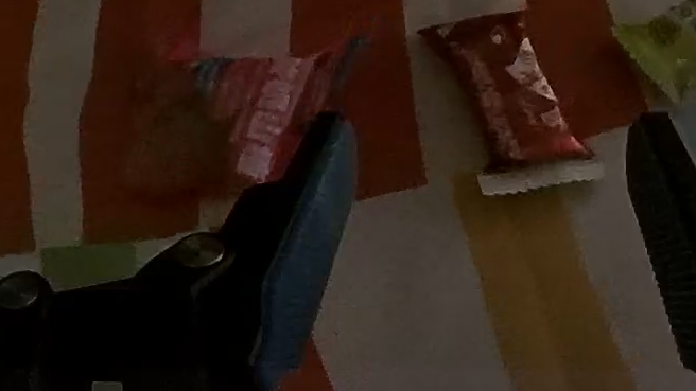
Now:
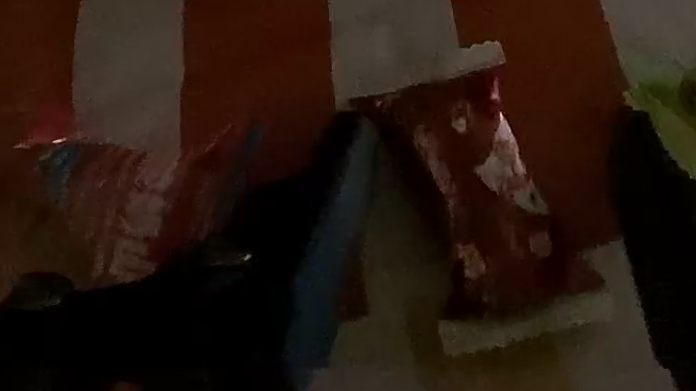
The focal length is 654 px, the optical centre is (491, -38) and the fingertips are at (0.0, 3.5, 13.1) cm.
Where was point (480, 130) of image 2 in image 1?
[510, 44]
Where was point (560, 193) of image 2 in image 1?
[566, 97]
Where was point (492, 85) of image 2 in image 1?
[520, 19]
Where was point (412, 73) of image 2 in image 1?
[462, 14]
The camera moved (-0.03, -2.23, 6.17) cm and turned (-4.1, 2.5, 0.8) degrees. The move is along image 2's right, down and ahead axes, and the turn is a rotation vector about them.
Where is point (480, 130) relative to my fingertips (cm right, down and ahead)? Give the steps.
Match in image 1: (510, 44)
Lens distortion: small
With the camera's turn undone = (510, 44) rotated by (4.1, -2.5, -0.8) degrees = (482, -3)
Disparity in y = -3 - 130 = -133 px
Pixels from centre = -3 - (-38) = 35 px
Depth = (focal length * move down - pixels from centre * move ahead) / disparity = (654 * (-2.23) - 35 * 6.17) / (-133) = (-1458.42 - 215.95) / (-133) = -1674.37 / (-133) = 12.6 cm
Right of the camera = (x - centre x) * depth / focal length = (480 - 491) * 12.6 / 654 = -0.2 cm
Down from the camera = (y - centre y) * depth / focal length = (130 - (-38)) * 12.6 / 654 = 3.2 cm
From the fingertips = (right, down, depth) - fingertips = (-0.2, 3.2, 12.6) - (0.0, 3.5, 13.1) = (-0.2, -0.3, -0.5) cm
If I closed now, would that point be between the fingertips? yes
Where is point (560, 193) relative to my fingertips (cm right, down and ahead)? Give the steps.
Match in image 1: (566, 97)
Lens distortion: small
With the camera's turn undone = (566, 97) rotated by (4.1, -2.5, -0.8) degrees = (538, 48)
Disparity in y = 48 - 193 = -145 px
Pixels from centre = 48 - (-38) = 86 px
Depth = (focal length * move down - pixels from centre * move ahead) / disparity = (654 * (-2.23) - 86 * 6.17) / (-145) = (-1458.42 - 530.62) / (-145) = -1989.04 / (-145) = 13.7 cm
Right of the camera: about 1.5 cm
Down from the camera: about 5.1 cm
From the fingertips = (right, down, depth) - fingertips = (1.5, 5.1, 13.7) - (0.0, 3.5, 13.1) = (1.5, 1.6, 0.6) cm
If I closed now, would that point be between the fingertips? maybe
